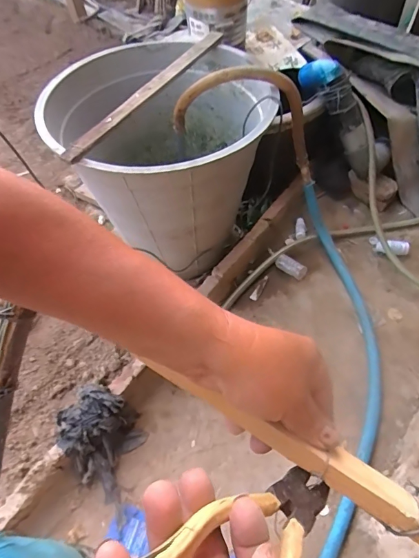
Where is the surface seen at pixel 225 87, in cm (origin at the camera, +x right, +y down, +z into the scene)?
(6.4, -78.7, 165.8)

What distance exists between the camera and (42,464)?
119.0cm

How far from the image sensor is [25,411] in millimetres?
1618

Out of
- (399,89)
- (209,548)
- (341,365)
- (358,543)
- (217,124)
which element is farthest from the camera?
(399,89)

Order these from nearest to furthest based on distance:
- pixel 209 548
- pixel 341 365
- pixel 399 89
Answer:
pixel 209 548 < pixel 341 365 < pixel 399 89

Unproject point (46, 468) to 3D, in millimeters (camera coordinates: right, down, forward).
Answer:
(-480, 559, 1187)

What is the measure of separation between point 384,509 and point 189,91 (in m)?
1.435

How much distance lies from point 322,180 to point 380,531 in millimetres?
1530

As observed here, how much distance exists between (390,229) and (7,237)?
6.363 feet

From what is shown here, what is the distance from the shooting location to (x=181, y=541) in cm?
20.5

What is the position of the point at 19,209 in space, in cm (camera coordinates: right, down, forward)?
(-11.6, -4.2, 24.5)

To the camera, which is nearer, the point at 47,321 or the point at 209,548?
the point at 209,548

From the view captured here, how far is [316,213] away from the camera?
6.004ft

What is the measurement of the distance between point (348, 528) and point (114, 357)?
1.037 metres

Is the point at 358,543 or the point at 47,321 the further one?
the point at 47,321

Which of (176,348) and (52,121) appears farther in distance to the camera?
(52,121)

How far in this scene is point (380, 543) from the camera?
42.31 inches

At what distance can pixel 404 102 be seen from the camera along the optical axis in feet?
6.662

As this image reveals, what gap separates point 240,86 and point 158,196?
2.139 feet

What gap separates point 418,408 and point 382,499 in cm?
123.7

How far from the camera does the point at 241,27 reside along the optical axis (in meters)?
1.971

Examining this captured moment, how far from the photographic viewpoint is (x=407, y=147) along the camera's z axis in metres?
1.972

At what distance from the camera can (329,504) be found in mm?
1180
